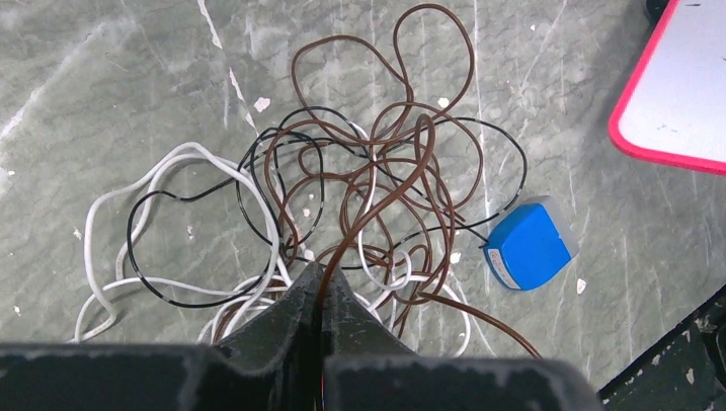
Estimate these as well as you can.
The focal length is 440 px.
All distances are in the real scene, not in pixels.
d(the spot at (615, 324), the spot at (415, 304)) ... 0.17 m.
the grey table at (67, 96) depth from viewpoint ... 0.19 m.
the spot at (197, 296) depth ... 0.20 m.
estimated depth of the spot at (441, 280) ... 0.26 m.
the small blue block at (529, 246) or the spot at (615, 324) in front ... The small blue block at (529, 246).
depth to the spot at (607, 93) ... 0.34 m.
